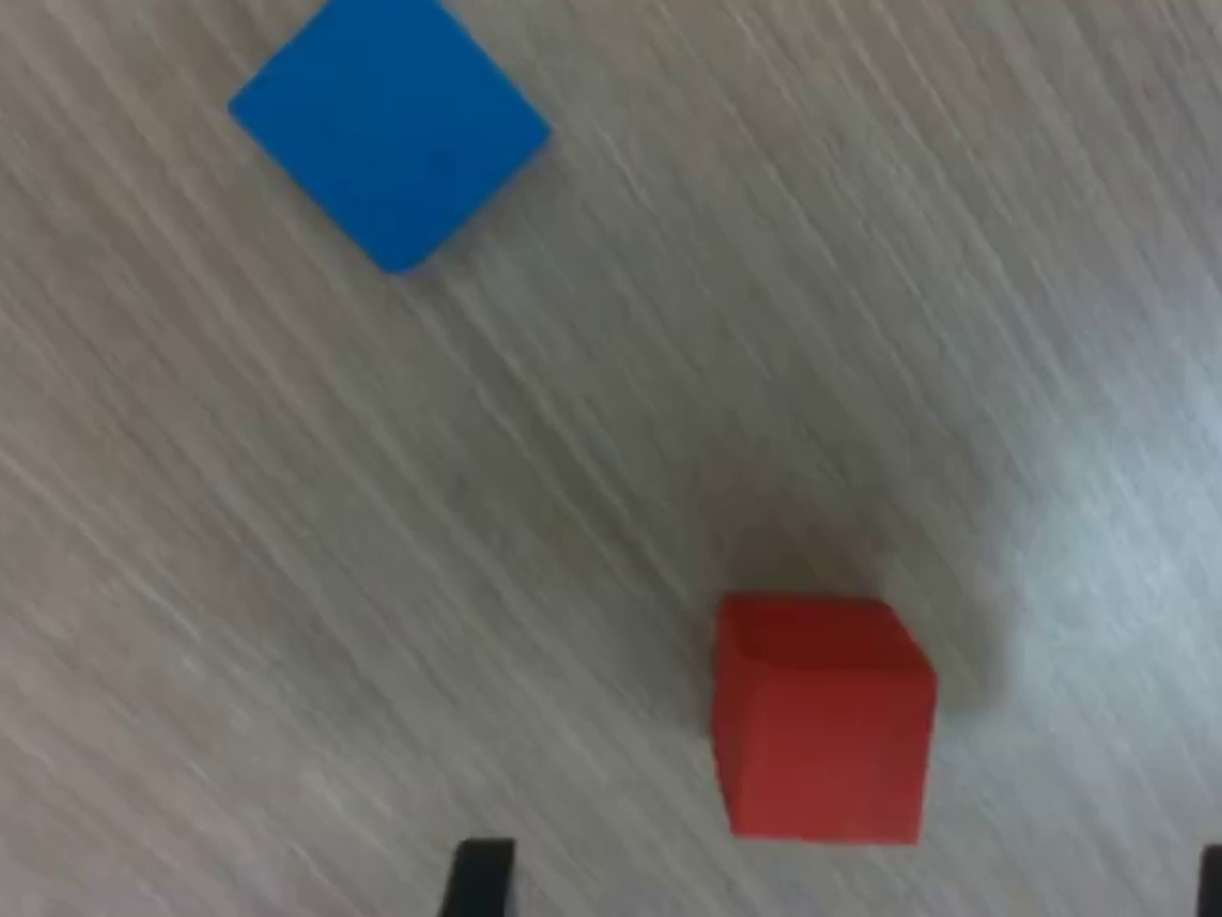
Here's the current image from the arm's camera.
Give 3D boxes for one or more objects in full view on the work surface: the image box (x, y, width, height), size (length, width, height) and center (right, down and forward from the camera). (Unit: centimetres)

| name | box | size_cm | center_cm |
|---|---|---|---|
| red cube | [712, 594, 224, 250] | [2.5, 2.5, 2.7] | [2.8, 3.5, 16.4] |

